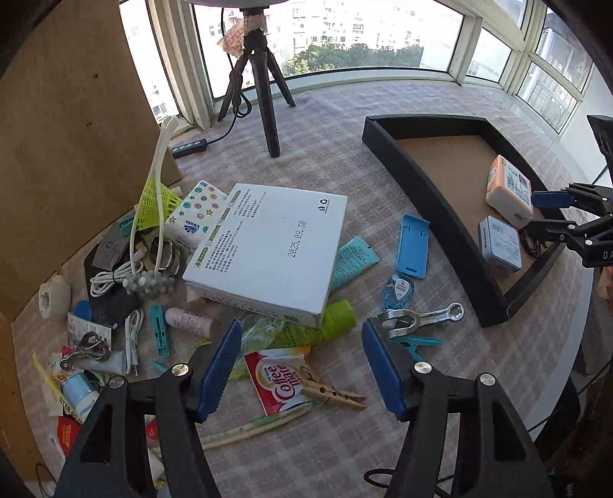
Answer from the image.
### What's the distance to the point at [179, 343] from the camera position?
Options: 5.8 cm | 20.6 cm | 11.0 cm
20.6 cm

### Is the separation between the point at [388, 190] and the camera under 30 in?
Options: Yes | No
Yes

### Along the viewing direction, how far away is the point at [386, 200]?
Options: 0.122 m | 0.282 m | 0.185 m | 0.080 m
0.282 m

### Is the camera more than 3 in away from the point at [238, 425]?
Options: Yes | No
Yes

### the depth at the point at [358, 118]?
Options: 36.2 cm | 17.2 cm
36.2 cm

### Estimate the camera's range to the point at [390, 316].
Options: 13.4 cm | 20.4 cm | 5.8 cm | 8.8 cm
20.4 cm

